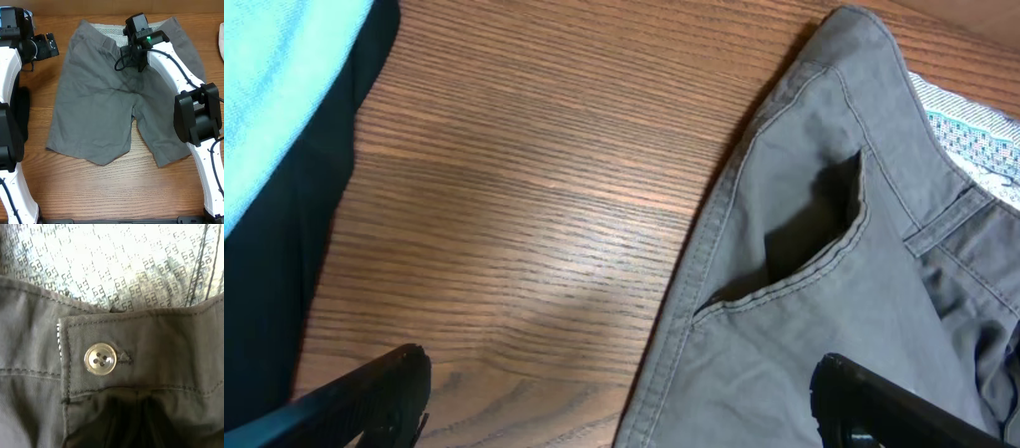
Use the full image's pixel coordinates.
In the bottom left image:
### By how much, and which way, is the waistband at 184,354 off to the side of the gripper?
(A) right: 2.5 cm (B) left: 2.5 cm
A

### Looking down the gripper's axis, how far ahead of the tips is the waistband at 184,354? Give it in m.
0.012 m

